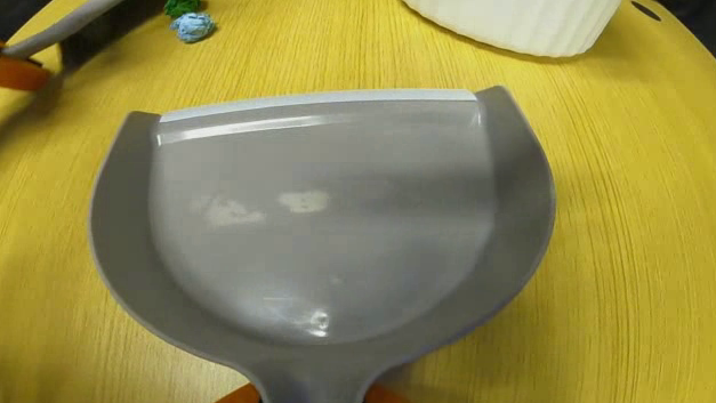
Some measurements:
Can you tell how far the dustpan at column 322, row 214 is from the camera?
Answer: 17.5 centimetres
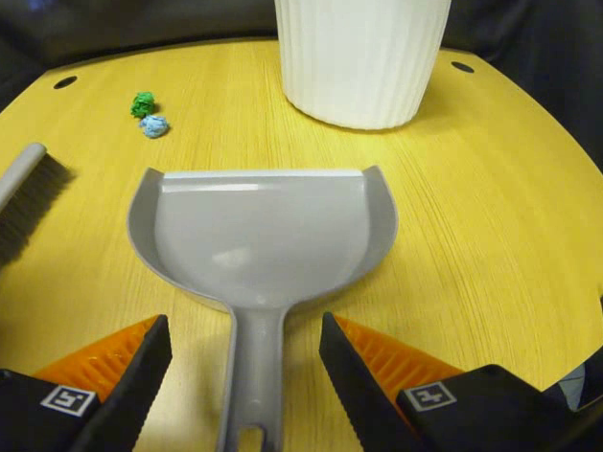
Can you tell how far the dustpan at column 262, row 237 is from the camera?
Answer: 23.4 centimetres
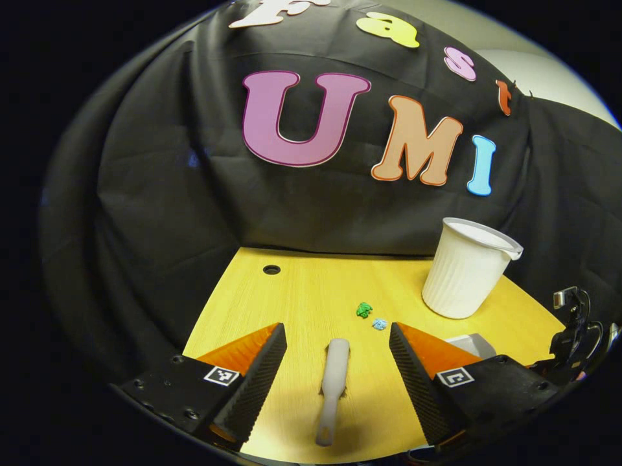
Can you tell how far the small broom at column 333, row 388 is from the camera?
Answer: 22.0 centimetres
